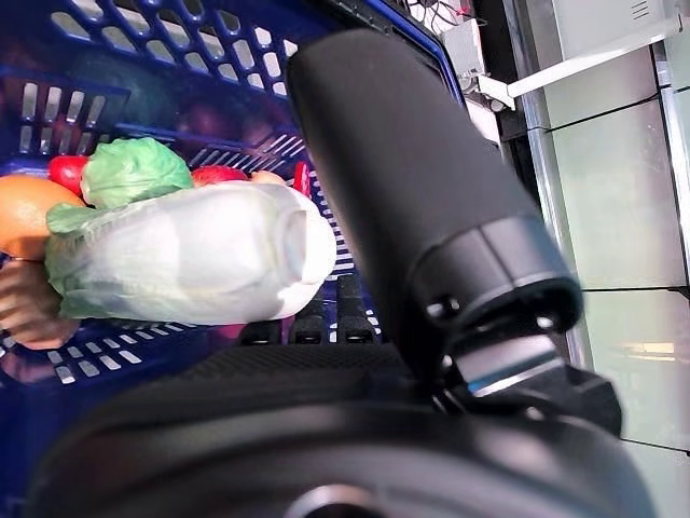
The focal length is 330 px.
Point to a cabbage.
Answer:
(183, 254)

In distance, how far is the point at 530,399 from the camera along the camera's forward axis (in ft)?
0.183
